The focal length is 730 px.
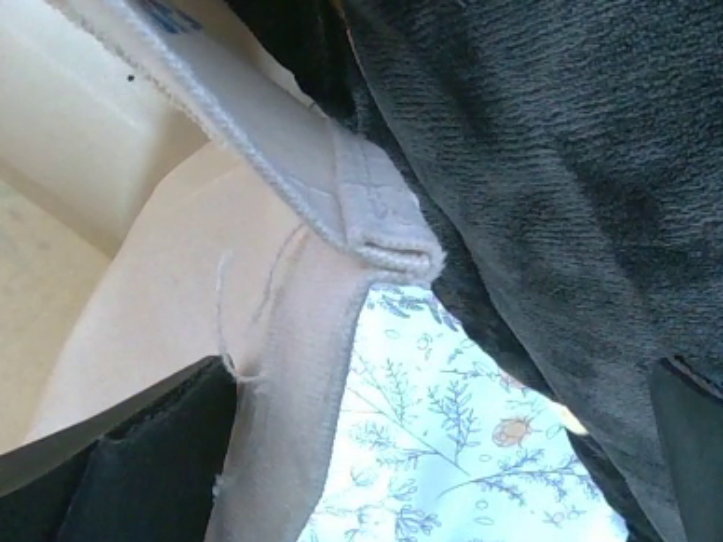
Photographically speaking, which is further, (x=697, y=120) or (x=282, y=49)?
(x=282, y=49)

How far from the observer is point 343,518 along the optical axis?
15.76 inches

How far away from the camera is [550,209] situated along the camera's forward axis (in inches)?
6.97

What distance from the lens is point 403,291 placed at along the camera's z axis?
360 mm

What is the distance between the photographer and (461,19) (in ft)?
0.503

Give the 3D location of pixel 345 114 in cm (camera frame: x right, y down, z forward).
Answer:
(-0.5, -5.6, 26.5)

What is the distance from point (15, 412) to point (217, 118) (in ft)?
0.502

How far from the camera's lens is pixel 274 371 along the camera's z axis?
0.456ft

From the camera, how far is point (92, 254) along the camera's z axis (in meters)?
0.312

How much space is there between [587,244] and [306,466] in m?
0.091

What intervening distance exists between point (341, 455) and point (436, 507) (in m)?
0.064

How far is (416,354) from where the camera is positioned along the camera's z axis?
372 mm

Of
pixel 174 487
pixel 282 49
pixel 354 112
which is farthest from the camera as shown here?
pixel 354 112

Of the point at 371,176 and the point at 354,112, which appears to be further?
the point at 354,112

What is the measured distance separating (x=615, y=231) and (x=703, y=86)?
4.5cm

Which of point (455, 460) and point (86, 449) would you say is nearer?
point (86, 449)

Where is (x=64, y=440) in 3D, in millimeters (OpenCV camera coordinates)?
(-41, 23, 106)

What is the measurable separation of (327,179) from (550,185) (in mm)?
66

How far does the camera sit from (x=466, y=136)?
18.0 cm

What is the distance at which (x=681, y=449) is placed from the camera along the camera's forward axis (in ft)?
0.394

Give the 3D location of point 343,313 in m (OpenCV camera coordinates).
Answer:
(-0.003, 0.007, 0.126)

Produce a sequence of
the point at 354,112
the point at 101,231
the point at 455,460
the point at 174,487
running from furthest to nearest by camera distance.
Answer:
the point at 455,460 > the point at 101,231 > the point at 354,112 > the point at 174,487

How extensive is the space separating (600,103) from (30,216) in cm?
24.0
